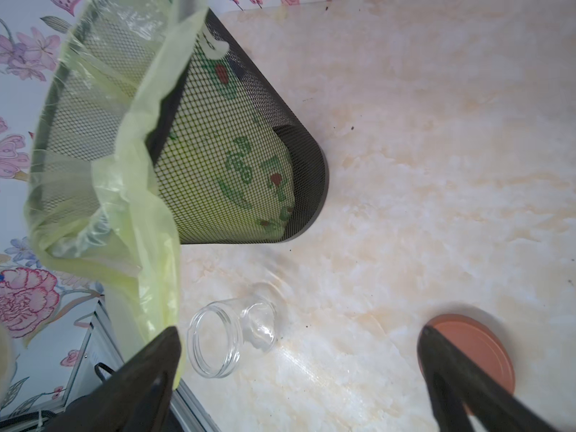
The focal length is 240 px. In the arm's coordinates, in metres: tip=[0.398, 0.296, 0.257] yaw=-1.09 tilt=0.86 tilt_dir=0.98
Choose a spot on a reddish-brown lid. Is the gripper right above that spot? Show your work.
Reddish-brown lid: pixel (484, 343)
Spot straight below the gripper: (393, 300)
Gap right in the image ≈ 0.084 m
Gap up in the image ≈ -0.032 m
Image right, in the arm's axes = (cos(yaw), sin(yaw)) = (cos(-1.09), sin(-1.09)) = (0.462, -0.887)
Image up, in the arm's axes = (-sin(yaw), cos(yaw)) = (0.887, 0.462)
Move = gap right · image right + gap up · image up = 0.084 · (0.462, -0.887) + (-0.032) · (0.887, 0.462) = (0.010, -0.089) m
Target = tip + move = (0.398, 0.296) + (0.010, -0.089) = (0.408, 0.207) m
Distance to move = √(0.010² + (-0.089)²) = 0.090 m
Lined up (within 0.02 m)? 0.090 ≥ 0.02, so no
